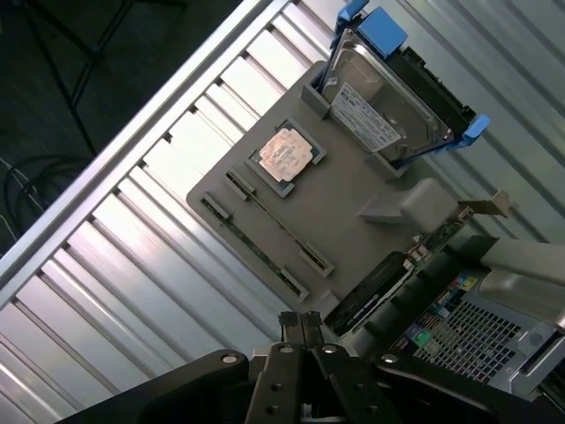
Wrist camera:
(1) Jaw opening for the processor chip at [287, 154] in metres?
Solution: Close to 0.050 m.
